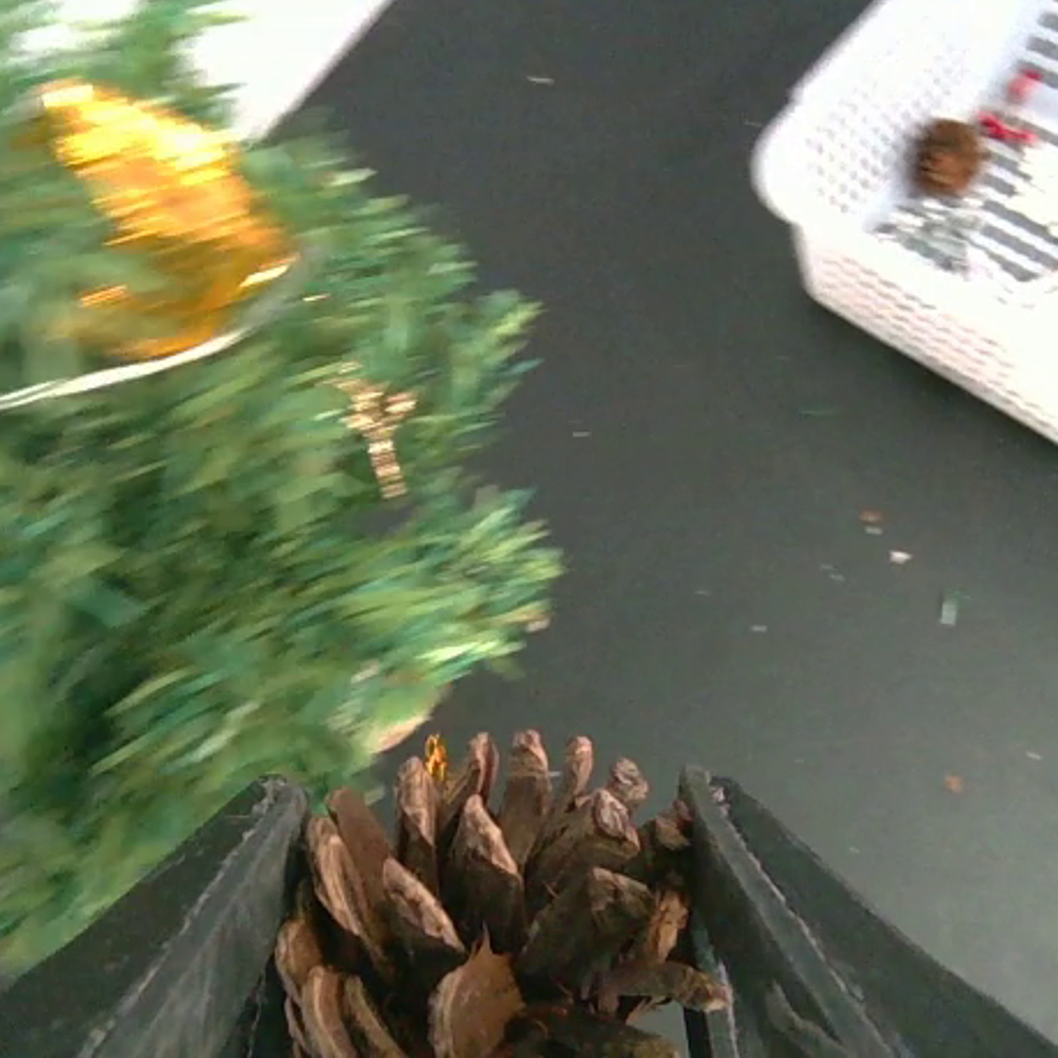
Does the pine cone at (948,151) stretch wider than 60 mm? Write 1 for yes and 0 for no.
0
Judging from the image, how far is the tree at (190,608) from the gold foil ornament at (158,174) in millimetres? Reply in plain English.
From the tree at (190,608) to the gold foil ornament at (158,174) it is 80 mm.
